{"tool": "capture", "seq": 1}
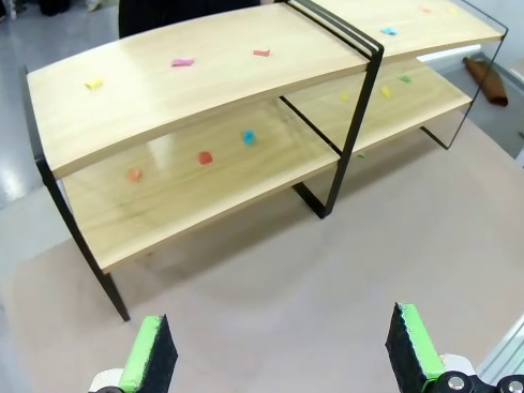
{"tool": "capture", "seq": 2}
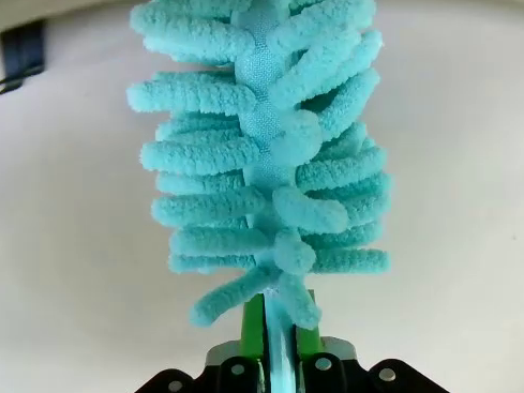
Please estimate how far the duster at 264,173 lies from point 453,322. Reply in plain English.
About 20.0 cm apart.
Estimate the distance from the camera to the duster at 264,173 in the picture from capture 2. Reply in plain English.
It's 11.1 cm away.
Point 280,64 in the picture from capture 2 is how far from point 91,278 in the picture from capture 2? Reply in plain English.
Just about 16.2 cm.
